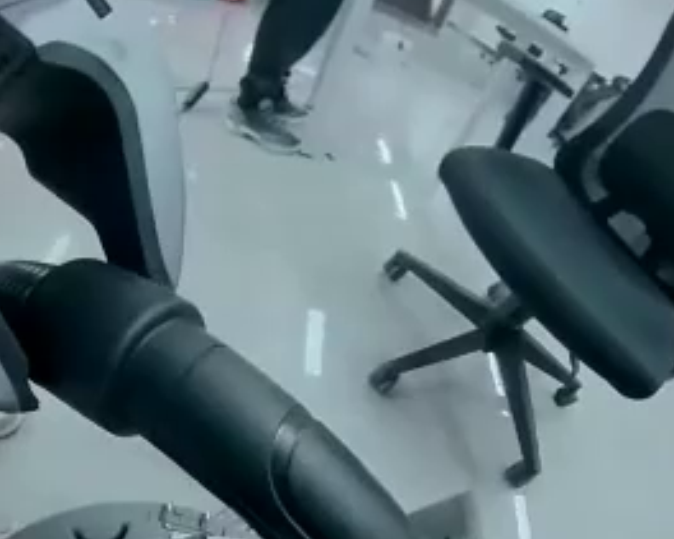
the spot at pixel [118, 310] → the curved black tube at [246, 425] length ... 6 cm.
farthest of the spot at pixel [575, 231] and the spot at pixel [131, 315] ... The spot at pixel [575, 231].
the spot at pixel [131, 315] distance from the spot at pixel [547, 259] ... 57 cm.
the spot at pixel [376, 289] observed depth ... 103 cm.
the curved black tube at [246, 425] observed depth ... 11 cm.
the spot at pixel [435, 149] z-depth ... 192 cm.
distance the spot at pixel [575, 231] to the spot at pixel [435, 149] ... 136 cm.
